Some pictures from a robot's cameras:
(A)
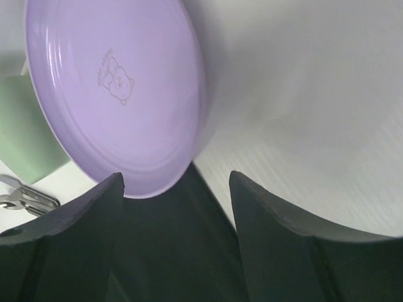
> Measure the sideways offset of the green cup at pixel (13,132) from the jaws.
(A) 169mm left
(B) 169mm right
A
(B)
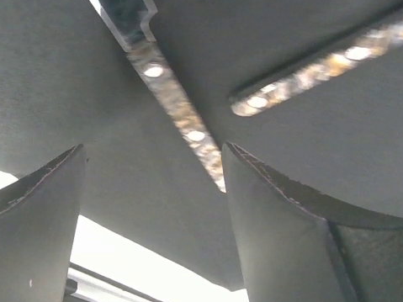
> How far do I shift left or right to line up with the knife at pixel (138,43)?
6mm left
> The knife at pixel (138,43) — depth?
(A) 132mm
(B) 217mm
A
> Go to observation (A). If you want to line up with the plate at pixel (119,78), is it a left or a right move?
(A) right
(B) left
B
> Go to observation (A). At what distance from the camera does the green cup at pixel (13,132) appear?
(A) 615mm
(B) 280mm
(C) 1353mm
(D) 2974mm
B
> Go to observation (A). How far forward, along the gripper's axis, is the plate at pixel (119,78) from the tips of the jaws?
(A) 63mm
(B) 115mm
B
